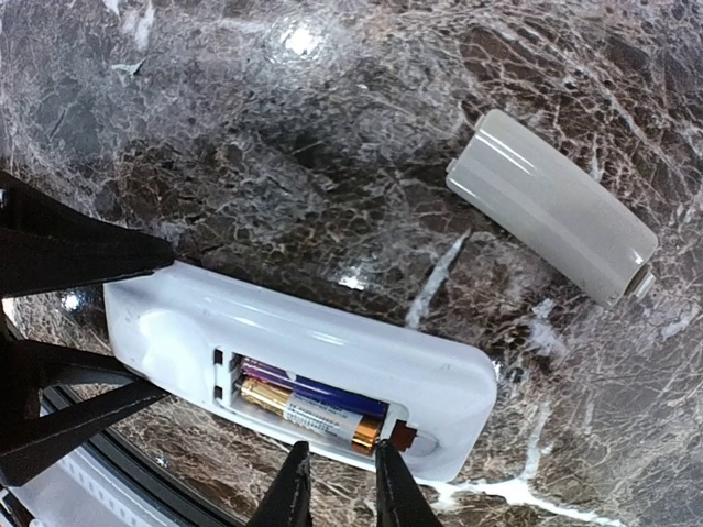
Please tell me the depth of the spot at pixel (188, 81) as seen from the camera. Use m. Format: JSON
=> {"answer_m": 0.101}
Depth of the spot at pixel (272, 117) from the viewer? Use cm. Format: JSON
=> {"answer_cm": 9.9}
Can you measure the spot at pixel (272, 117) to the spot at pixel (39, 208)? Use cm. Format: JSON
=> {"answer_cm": 8.5}
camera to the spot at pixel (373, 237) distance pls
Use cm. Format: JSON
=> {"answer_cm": 10.2}
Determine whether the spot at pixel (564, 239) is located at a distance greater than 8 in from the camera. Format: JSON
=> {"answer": false}
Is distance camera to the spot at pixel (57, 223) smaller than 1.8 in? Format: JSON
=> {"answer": false}
